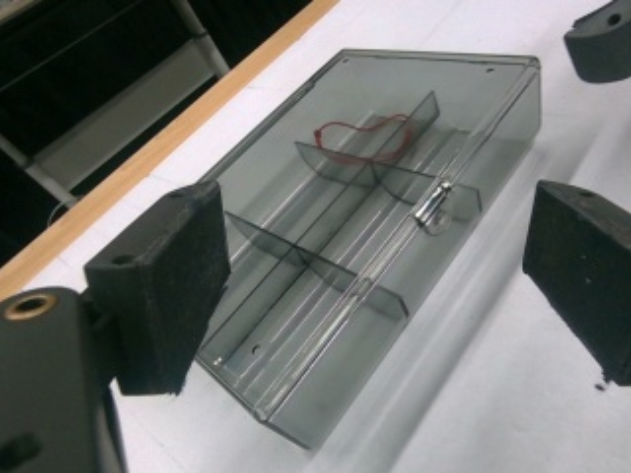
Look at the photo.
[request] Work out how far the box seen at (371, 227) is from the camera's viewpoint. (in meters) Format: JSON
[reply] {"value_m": 0.218}
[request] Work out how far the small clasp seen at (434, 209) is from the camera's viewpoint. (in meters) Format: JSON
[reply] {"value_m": 0.152}
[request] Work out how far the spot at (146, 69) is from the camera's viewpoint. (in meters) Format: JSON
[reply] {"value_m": 1.610}
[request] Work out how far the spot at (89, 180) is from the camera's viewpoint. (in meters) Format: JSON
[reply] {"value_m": 1.613}
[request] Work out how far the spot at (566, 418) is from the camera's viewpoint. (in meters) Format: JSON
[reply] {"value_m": 0.130}
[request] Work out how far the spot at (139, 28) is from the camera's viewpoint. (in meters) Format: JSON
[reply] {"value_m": 1.554}
